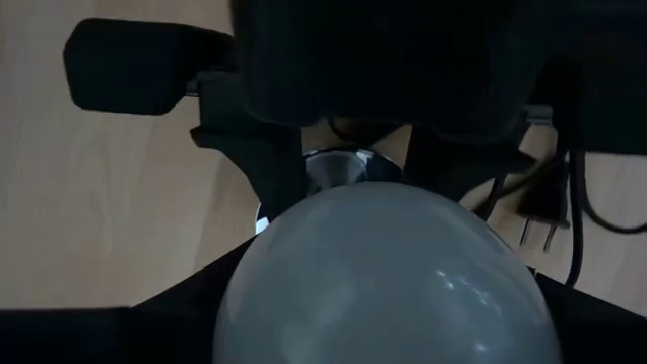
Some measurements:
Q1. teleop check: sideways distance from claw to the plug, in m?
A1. Right by 0.118 meters.

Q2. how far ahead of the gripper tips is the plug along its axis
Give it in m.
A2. 0.081 meters.

